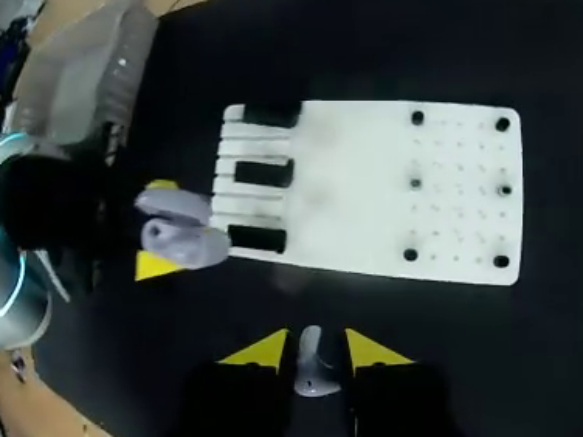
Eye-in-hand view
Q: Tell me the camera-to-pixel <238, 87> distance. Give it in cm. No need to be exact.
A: Maybe 35cm.
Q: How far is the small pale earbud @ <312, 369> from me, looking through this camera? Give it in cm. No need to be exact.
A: Approximately 10cm.
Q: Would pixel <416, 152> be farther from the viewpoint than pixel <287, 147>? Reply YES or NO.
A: NO
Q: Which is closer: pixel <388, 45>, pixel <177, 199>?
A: Pretty sure it's pixel <177, 199>.
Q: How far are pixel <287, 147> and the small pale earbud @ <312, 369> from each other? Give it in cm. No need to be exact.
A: Just about 24cm.
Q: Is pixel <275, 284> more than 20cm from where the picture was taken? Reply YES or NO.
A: YES
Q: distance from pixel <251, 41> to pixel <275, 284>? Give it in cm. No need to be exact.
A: Just about 28cm.
